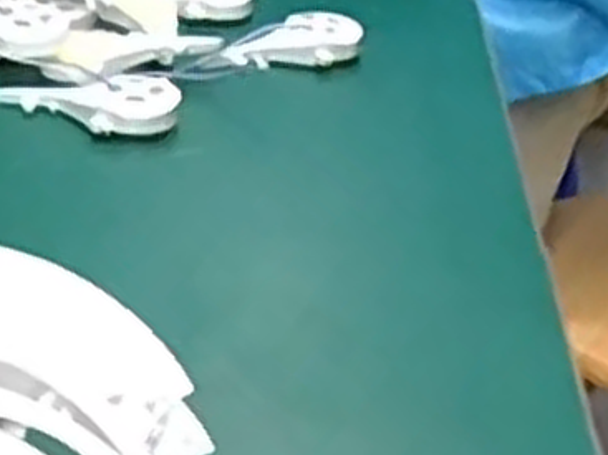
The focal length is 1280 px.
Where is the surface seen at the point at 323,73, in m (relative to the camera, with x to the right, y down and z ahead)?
(0.011, -0.086, 0.717)

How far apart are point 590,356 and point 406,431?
24.59 inches

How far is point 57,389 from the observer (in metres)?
0.367

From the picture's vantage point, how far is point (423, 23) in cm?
78.2

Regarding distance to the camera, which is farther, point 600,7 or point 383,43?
point 600,7

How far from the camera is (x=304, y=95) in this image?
0.697 meters

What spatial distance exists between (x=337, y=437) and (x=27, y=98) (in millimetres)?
285

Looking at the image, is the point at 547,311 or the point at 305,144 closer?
the point at 547,311

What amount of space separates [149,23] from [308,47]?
9.6 centimetres

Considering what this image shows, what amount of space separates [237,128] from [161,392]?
0.950 ft

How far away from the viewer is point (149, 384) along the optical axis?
39.0 cm

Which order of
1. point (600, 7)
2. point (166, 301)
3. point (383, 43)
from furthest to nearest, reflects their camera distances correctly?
1. point (600, 7)
2. point (383, 43)
3. point (166, 301)

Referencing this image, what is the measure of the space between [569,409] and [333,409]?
0.287ft

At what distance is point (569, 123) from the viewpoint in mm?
1087

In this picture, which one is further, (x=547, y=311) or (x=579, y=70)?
(x=579, y=70)

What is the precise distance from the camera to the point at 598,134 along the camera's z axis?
2591 millimetres

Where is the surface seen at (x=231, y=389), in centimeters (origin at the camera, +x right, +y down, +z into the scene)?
(-2.7, 6.0, 47.1)

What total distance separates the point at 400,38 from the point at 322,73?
66mm

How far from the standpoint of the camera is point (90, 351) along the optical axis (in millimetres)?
381

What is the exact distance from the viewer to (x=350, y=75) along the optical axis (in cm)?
72.3

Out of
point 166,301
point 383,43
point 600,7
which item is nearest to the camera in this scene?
point 166,301

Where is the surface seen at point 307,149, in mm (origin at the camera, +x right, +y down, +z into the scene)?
(2, -40, 659)

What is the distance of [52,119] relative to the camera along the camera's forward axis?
645 millimetres
